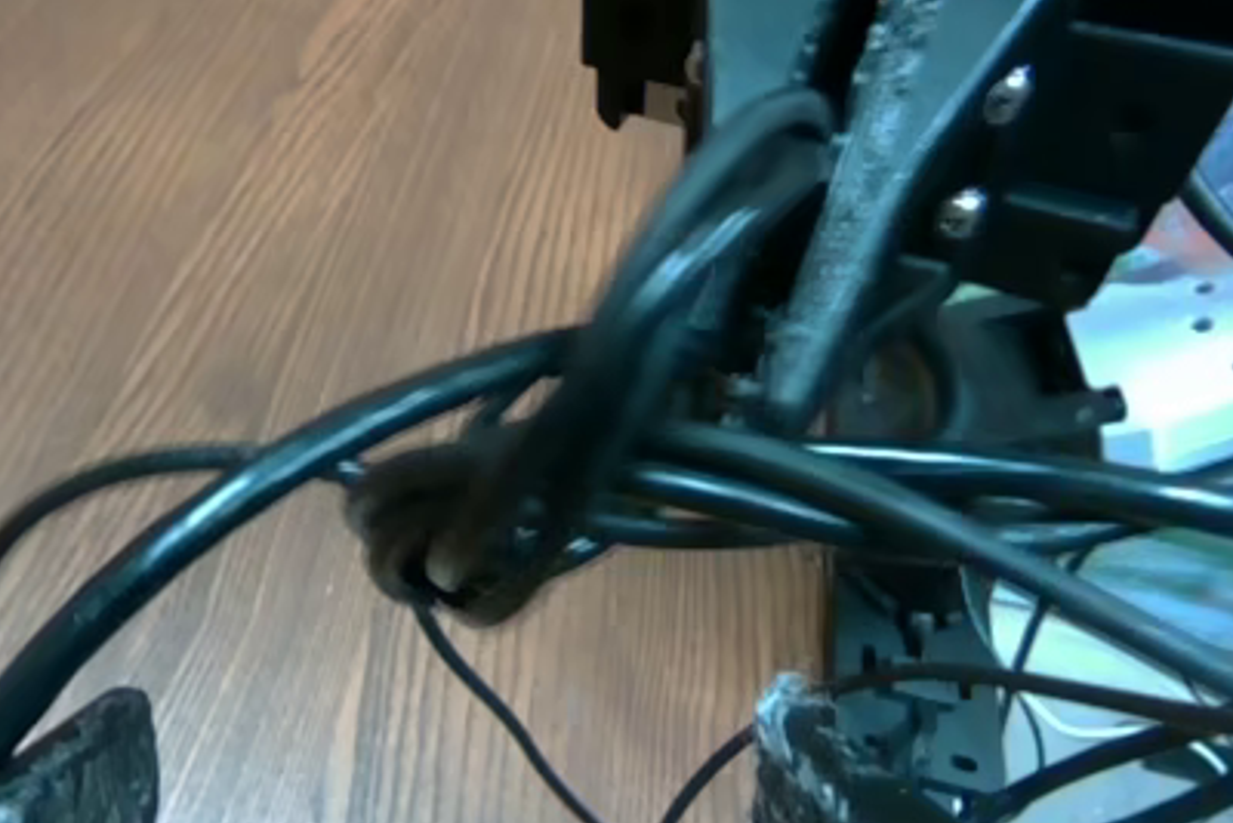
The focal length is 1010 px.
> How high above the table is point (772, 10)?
Approximately 34.9 cm.
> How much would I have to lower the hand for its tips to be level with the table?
Approximately 32.5 cm.
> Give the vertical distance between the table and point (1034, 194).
Approximately 32.1 cm.
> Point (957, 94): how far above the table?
Approximately 35.2 cm.
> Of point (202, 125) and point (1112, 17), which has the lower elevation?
Point (202, 125).
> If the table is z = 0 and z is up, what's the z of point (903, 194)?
Approximately 34.5 cm.
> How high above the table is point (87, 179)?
Approximately 0.0 cm.
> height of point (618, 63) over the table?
Approximately 31.2 cm.
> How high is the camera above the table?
Approximately 42.0 cm.
